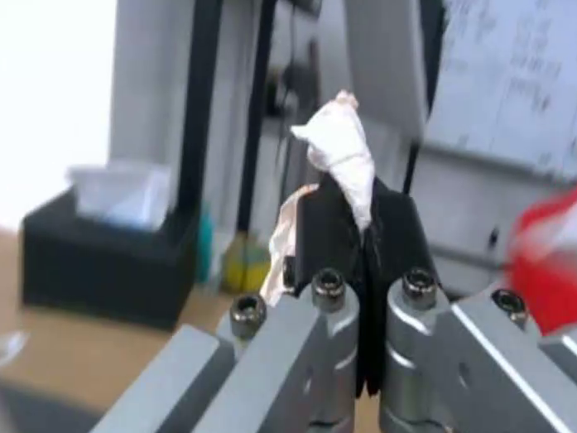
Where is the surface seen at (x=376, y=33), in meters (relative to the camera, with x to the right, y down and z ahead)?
(0.329, -0.505, 1.443)

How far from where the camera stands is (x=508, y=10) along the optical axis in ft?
6.900

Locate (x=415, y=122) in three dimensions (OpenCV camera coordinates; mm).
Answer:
(423, -230, 1294)

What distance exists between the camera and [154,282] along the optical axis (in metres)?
0.506

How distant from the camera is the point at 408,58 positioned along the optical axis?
4.148 feet

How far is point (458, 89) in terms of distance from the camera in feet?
7.331

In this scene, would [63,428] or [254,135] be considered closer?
[63,428]

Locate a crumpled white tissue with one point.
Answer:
(341, 151)

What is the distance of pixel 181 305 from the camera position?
0.547m

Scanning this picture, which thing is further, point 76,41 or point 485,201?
point 485,201

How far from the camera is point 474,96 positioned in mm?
2212

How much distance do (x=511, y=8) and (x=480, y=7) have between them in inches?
6.41

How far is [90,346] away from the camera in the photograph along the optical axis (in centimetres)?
48.4

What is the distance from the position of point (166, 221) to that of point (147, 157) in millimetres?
166

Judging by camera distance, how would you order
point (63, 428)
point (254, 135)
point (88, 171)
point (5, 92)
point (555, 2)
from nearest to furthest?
point (63, 428) → point (88, 171) → point (5, 92) → point (254, 135) → point (555, 2)

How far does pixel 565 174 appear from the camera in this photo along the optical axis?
2134 millimetres

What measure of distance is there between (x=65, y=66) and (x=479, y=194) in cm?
226.7

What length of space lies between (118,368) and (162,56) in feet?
1.263
